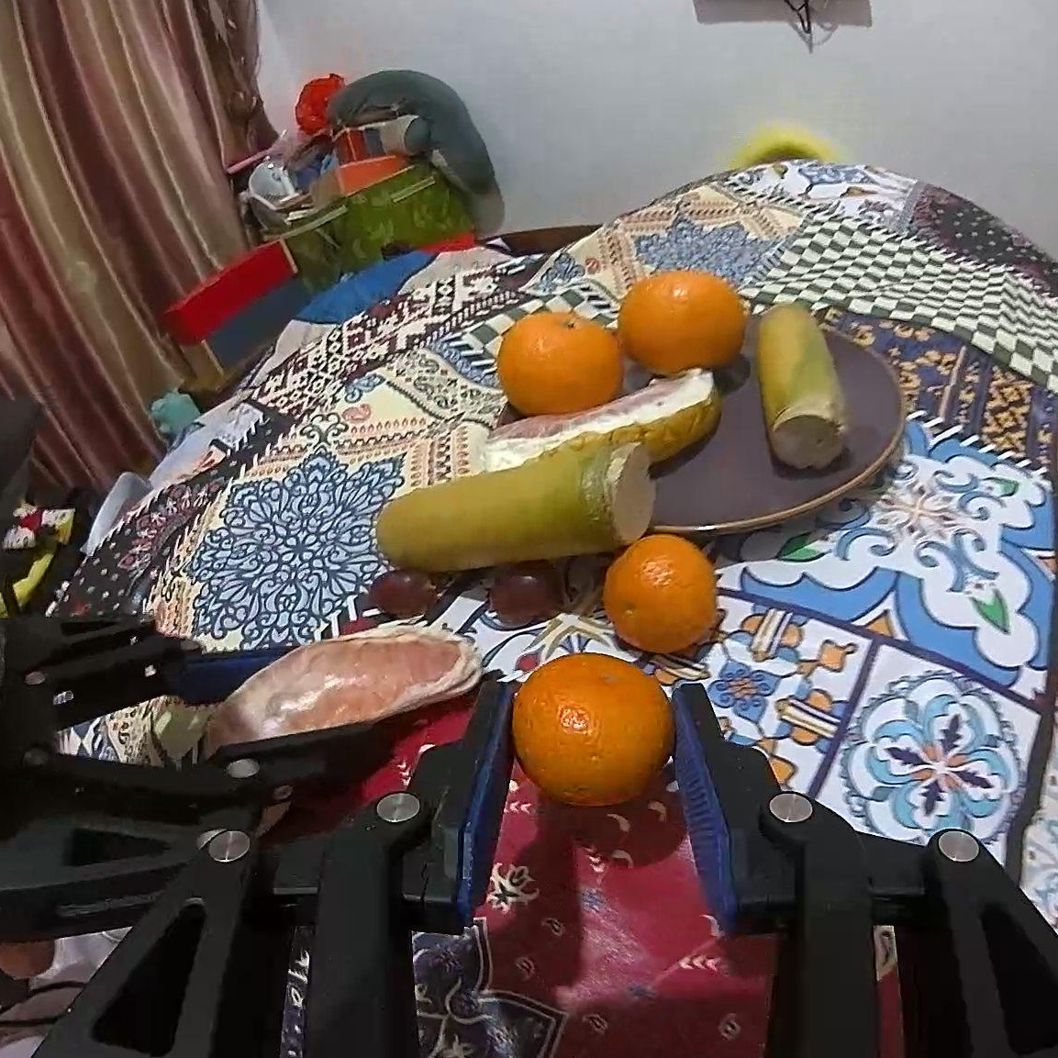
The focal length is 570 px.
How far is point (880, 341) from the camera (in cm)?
29.5
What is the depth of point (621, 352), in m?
0.27
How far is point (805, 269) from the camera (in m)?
0.39
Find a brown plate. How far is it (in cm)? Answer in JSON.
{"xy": [871, 434], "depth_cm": 21.1}
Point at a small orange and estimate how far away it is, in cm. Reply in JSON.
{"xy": [593, 728], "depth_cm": 10.3}
